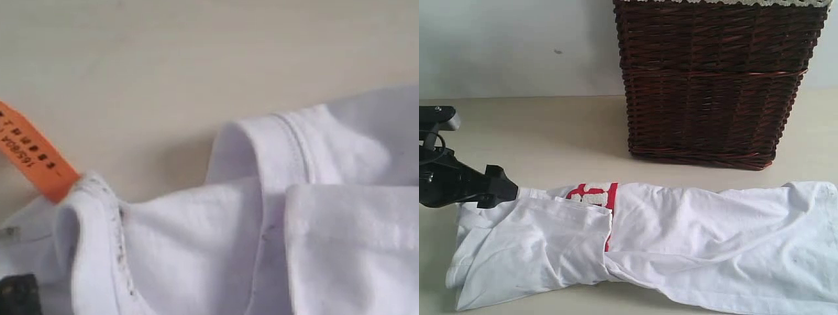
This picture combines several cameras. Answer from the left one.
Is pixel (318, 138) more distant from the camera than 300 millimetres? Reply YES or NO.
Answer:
NO
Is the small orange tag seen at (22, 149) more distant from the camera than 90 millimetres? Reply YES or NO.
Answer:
YES
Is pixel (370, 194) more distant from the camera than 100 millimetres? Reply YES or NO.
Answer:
YES
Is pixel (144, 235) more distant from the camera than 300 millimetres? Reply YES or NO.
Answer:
NO
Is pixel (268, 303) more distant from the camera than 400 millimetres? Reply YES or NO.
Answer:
NO
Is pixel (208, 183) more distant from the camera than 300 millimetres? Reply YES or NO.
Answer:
NO
